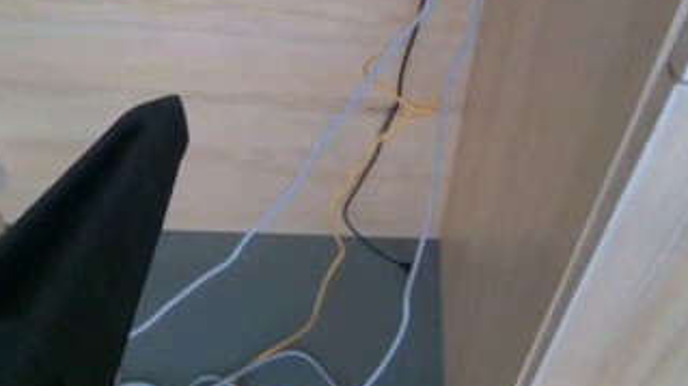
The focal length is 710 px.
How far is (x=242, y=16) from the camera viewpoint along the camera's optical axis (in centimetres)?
89.6

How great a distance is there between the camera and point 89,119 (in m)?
1.053

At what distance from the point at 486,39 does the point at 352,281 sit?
0.485 meters

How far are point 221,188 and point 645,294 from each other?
0.793 meters

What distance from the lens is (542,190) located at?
54.6 centimetres

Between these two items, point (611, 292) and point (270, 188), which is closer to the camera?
point (611, 292)

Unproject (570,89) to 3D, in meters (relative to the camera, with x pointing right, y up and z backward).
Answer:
(0.155, 0.069, -0.482)

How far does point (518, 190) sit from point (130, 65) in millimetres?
570

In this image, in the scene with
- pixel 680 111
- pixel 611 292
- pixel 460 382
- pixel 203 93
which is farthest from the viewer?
pixel 203 93

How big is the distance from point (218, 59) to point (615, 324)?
2.095 feet

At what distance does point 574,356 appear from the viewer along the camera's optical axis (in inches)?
20.22

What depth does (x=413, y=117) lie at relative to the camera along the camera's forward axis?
0.991m

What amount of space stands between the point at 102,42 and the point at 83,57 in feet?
0.134

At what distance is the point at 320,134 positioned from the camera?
40.84 inches

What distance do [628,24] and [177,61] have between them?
692mm

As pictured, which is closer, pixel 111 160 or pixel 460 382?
pixel 111 160

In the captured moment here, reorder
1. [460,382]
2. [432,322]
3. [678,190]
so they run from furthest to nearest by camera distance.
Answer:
[432,322], [460,382], [678,190]

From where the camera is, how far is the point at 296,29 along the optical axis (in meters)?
0.903

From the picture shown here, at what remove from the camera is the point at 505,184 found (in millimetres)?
689

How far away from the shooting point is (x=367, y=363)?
1078mm

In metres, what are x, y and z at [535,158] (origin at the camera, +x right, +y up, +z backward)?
(0.156, 0.026, -0.574)

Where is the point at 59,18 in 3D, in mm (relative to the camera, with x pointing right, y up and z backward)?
(-346, 215, -925)

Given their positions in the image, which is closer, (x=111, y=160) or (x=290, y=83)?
(x=111, y=160)
